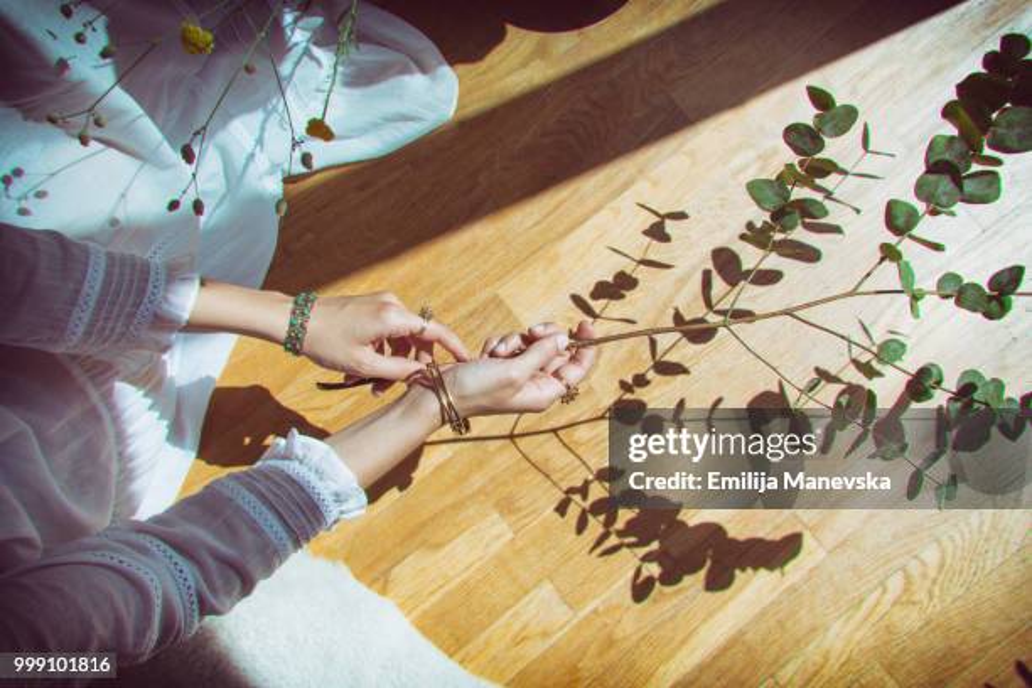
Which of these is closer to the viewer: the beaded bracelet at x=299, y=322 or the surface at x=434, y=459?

The beaded bracelet at x=299, y=322 is nearer the lens.

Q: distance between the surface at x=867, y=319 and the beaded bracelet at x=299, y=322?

That's roughly 22.5 inches.

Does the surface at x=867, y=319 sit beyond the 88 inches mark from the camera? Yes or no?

no

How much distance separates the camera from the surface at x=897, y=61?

The surface at x=897, y=61 sits about 39.4 inches away.

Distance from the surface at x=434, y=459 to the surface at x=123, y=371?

Best guess: 12.0 inches.

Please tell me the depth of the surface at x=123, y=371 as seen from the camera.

32.2 inches or so.

